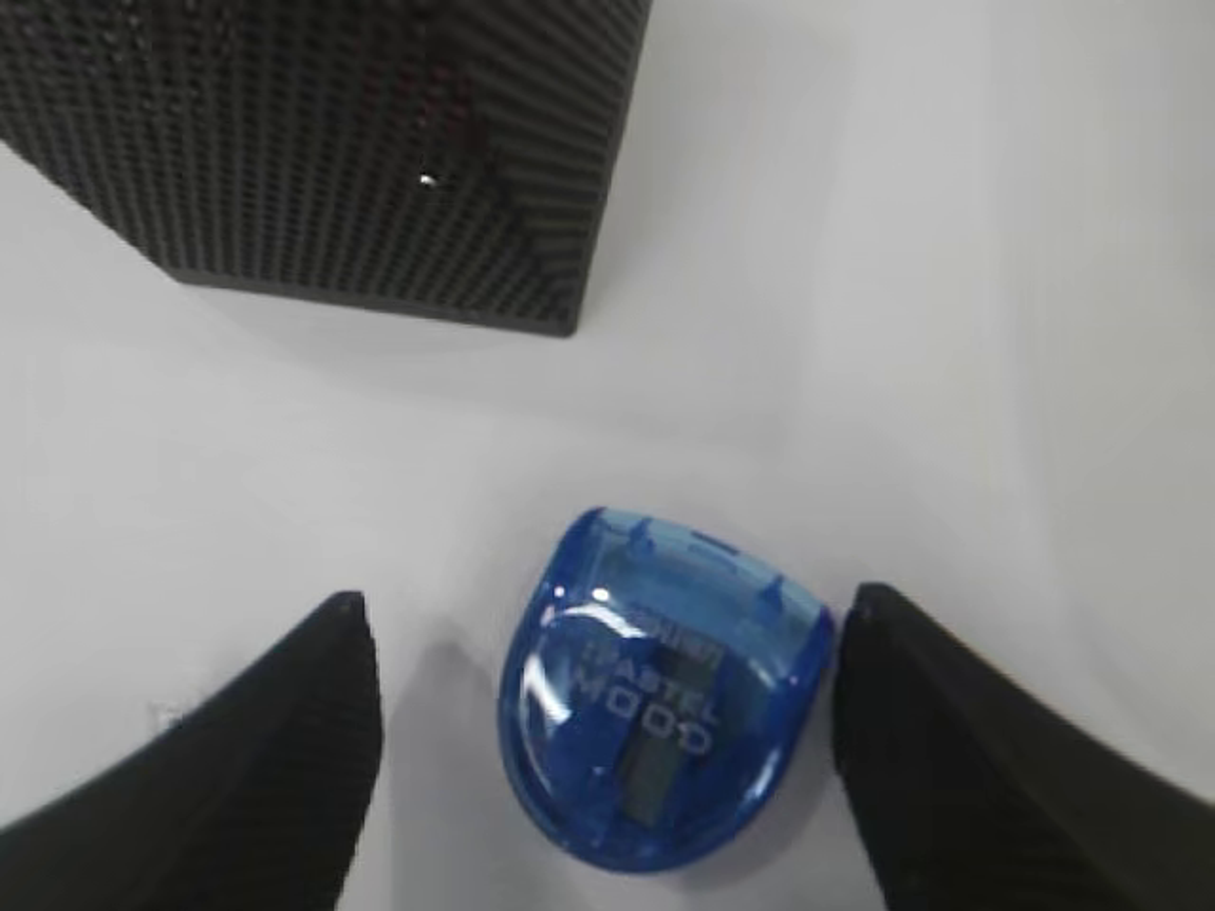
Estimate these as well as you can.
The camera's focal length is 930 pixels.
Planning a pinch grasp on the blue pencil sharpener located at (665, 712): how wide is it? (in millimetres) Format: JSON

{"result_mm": 36}

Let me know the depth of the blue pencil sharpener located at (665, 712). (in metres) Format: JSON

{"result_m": 0.111}

